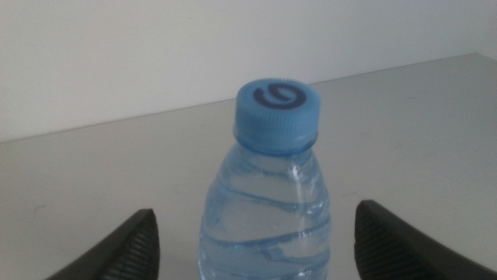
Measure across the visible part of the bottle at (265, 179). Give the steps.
Real size ~ 10.3 cm
Edges: (215, 179), (322, 179)
Size in pixels = 322 - 215 = 107 px
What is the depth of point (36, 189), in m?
0.314
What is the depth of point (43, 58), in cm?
34.7
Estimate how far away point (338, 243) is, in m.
0.281
